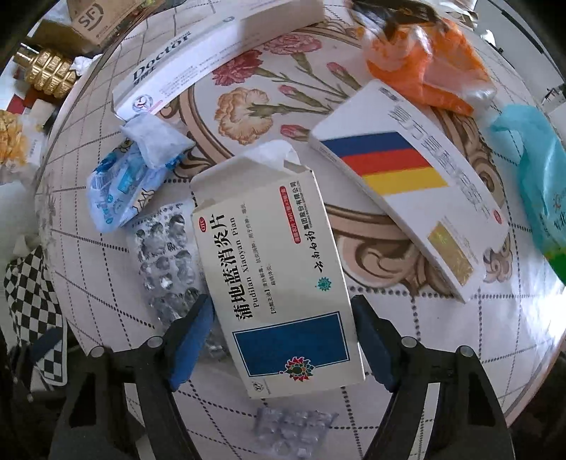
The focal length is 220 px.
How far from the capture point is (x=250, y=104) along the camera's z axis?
0.13 m

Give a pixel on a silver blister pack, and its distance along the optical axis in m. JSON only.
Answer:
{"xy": [166, 255], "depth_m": 0.128}

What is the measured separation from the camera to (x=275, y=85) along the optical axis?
5.10 inches

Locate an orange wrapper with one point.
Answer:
(425, 71)

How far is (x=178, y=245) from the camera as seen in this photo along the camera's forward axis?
12.7 centimetres

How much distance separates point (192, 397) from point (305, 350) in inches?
4.45

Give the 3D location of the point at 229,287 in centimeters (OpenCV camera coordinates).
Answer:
(-2.5, 2.3, 10.2)

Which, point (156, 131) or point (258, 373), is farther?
point (156, 131)

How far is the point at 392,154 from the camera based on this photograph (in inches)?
4.27

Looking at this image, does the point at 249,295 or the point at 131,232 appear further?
the point at 131,232

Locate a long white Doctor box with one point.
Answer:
(198,60)

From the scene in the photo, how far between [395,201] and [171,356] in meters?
0.13

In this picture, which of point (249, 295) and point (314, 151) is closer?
point (249, 295)

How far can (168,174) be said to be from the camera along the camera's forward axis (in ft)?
0.45

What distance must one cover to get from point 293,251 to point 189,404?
0.15 m

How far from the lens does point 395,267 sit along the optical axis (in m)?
0.11

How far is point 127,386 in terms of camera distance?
0.468ft

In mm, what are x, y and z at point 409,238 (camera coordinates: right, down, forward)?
(76, -1, 113)

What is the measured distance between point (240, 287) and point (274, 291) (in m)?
0.02

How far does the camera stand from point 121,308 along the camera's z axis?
0.454ft

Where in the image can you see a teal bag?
[545, 188]
